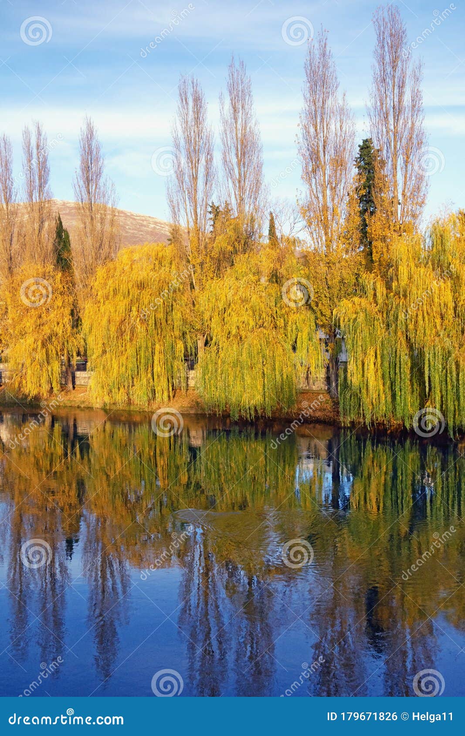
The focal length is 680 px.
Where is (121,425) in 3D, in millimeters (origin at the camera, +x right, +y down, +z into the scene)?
(-4582, 2363, 28062)

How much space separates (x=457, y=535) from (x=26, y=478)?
11050 millimetres

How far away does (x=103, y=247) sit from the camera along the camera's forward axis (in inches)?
1467

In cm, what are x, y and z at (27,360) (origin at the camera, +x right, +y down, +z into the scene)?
(-1006, -35, 3344)

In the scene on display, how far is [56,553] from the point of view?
471 inches

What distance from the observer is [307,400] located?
29375 millimetres

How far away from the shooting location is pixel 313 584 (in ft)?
34.1

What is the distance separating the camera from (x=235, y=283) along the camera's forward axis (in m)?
28.2

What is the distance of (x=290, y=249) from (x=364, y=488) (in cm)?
1425

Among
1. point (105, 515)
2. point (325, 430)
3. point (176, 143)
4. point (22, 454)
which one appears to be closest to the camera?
point (105, 515)

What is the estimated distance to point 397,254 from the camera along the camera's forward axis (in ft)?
74.9

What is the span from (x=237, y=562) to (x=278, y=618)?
226 centimetres

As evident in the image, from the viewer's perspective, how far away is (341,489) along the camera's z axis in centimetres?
1677

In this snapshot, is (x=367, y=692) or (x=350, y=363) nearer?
(x=367, y=692)

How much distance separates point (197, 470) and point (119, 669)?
11153 millimetres

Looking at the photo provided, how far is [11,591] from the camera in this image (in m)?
10.2

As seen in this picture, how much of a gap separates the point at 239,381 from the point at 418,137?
40.4 ft

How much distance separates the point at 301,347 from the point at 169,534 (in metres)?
15.2

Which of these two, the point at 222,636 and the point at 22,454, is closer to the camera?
the point at 222,636

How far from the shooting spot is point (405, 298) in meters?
22.8

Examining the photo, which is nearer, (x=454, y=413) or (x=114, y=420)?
(x=454, y=413)

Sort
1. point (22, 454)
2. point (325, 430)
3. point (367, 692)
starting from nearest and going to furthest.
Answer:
1. point (367, 692)
2. point (22, 454)
3. point (325, 430)
